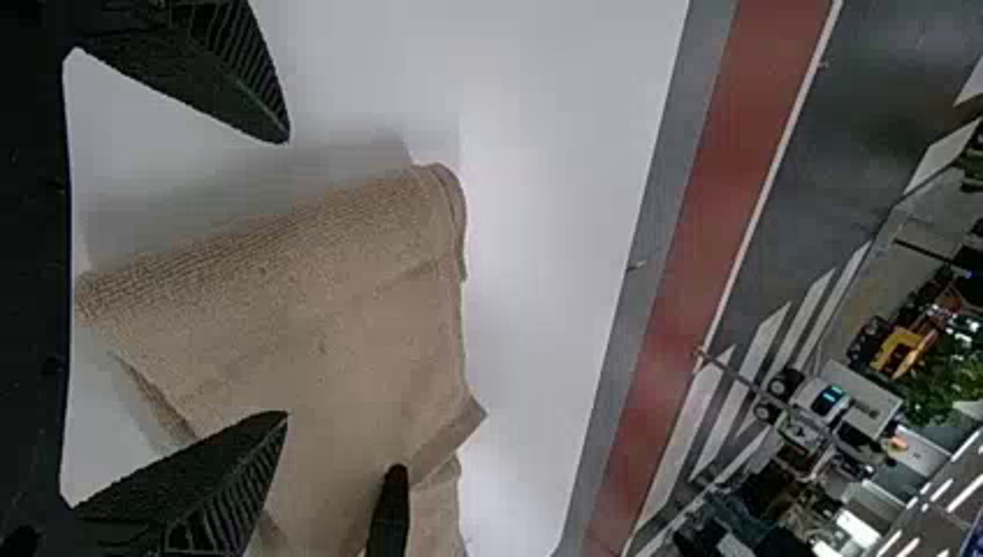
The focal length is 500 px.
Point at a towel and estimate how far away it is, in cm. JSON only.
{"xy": [290, 316], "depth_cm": 26.6}
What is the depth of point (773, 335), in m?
4.67
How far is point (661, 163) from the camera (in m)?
2.00
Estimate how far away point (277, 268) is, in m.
0.25
